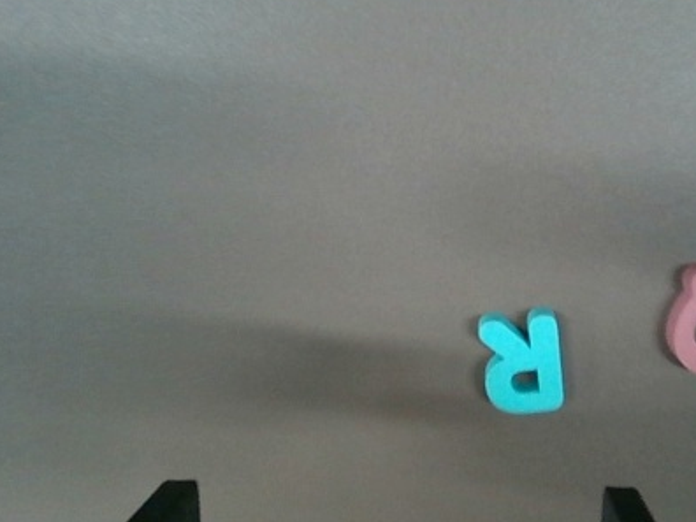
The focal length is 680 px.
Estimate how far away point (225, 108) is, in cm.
20.8
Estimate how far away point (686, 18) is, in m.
0.199
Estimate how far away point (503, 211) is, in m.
0.215
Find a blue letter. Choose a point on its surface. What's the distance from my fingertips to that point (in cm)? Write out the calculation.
Where the fingertips would meet: pixel (402, 519), depth ≈ 16.4 cm
Blue letter: pixel (515, 359), depth ≈ 21.9 cm
Ahead = object depth - fingertip depth = 21.9 - 16.4 = 5.5 cm
Right of the fingertips ≈ 3.3 cm
Down from the fingertips ≈ -3.1 cm
Straight-line distance = √(ahead² + right² + down²) = √(5.5² + 3.3² + (-3.1)²) = 7.1 cm
